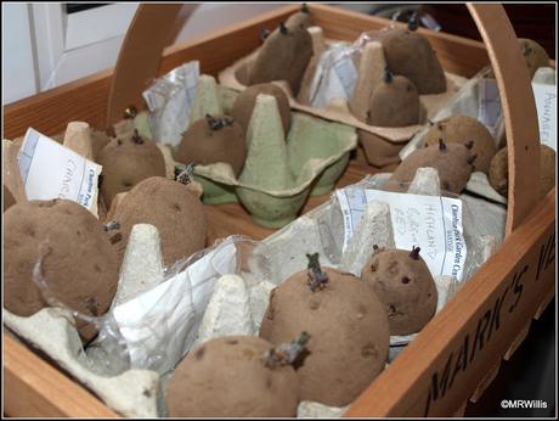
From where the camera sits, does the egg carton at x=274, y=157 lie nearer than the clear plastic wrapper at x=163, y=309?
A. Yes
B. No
B. No
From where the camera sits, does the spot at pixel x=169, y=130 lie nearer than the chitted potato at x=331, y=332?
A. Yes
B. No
B. No
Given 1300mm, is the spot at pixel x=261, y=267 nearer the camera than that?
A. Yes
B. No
A. Yes
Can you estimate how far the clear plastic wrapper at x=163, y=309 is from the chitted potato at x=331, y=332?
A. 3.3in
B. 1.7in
A. 3.3in
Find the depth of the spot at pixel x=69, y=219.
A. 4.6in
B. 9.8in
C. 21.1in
C. 21.1in
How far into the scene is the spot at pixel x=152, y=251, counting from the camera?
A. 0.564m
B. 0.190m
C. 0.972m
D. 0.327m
A. 0.564m
